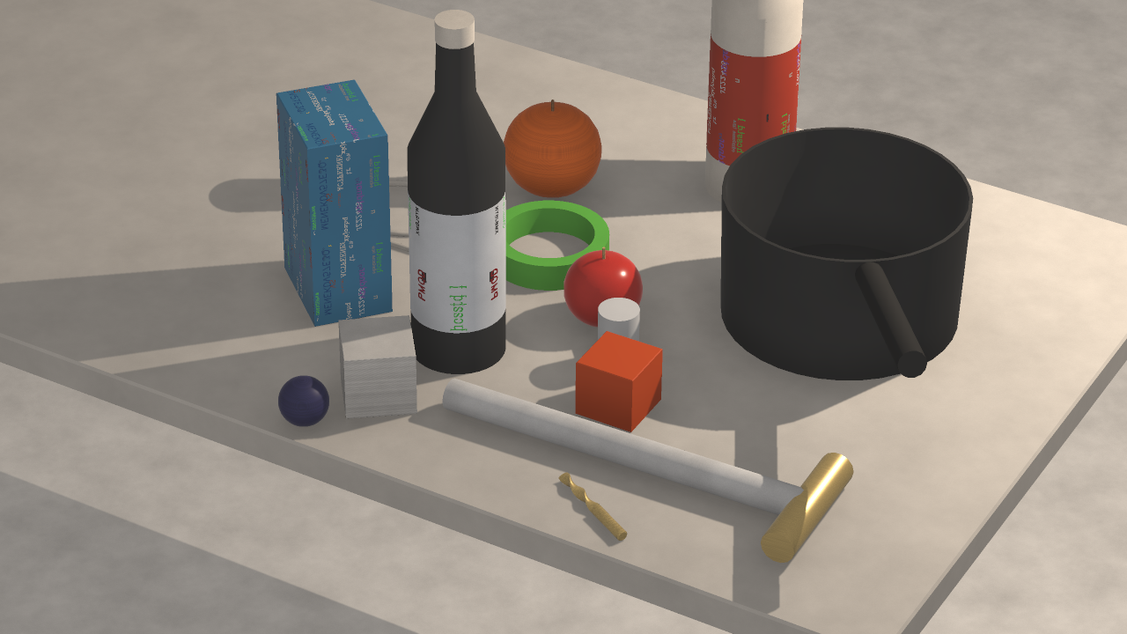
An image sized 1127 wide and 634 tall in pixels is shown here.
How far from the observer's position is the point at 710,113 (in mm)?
2801

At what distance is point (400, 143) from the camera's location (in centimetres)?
290.9

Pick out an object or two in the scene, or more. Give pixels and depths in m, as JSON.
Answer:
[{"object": "pot", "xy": [843, 219], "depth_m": 2.762}, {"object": "hammer", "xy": [669, 463], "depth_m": 2.495}]

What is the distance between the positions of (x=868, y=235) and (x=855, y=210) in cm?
2.5

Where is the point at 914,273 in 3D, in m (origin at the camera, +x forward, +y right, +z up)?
(2.574, 0.273, 0.034)

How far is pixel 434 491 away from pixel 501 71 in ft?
2.056

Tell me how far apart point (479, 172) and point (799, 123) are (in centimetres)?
163.1

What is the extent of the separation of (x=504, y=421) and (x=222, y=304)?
0.293m

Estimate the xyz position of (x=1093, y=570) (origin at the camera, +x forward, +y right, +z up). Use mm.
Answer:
(3389, 543, -260)

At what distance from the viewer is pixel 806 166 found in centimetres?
273.0

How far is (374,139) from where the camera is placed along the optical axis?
8.517ft

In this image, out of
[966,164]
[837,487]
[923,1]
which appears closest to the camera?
[837,487]

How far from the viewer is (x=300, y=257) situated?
2.677m

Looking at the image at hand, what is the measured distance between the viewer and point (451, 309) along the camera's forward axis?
8.492 ft

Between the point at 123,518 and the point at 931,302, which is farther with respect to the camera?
the point at 123,518

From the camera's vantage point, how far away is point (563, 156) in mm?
2788

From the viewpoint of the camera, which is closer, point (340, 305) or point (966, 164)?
point (340, 305)

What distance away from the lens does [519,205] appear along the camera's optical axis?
2.783 meters
